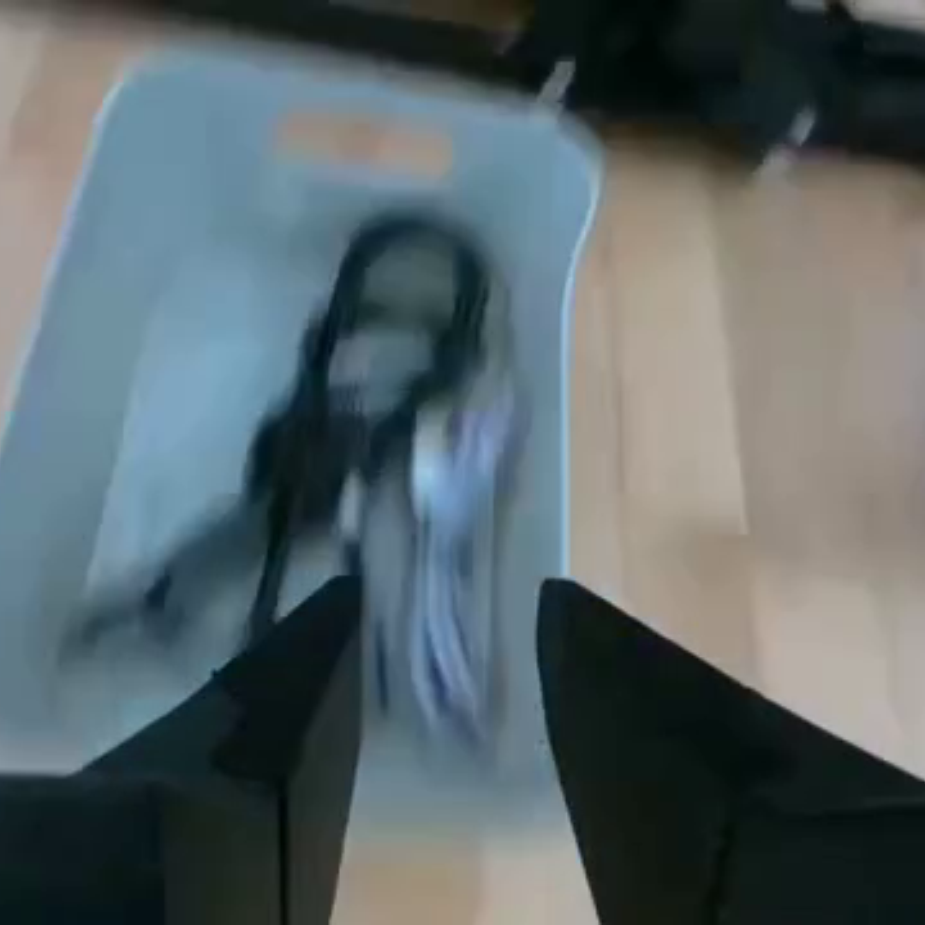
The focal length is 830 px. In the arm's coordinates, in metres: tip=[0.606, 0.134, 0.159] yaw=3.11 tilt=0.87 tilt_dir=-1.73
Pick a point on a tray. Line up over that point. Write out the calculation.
Tray: at (50, 438)
Going straight down, the gripper lands at: (344, 788)
Offset right in the picture ≈ -0.081 m
Offset up in the picture ≈ 0.072 m
Picture right, in the arm's axes = (cos(yaw), sin(yaw)) = (cos(3.11), sin(3.11)) = (-1.000, 0.032)
Picture up, in the arm's axes = (-sin(yaw), cos(yaw)) = (-0.032, -1.000)
Move = offset right × picture right + offset up × picture up = -0.081 × (-1.000, 0.032) + 0.072 × (-0.032, -1.000) = (0.079, -0.075) m
New position = tip + move = (0.606, 0.134) + (0.079, -0.075) = (0.685, 0.059) m
Length of the move = √(0.079² + (-0.075)²) = 0.109 m
Lined up already (within 0.02 m)? 0.109 ≥ 0.02, so no
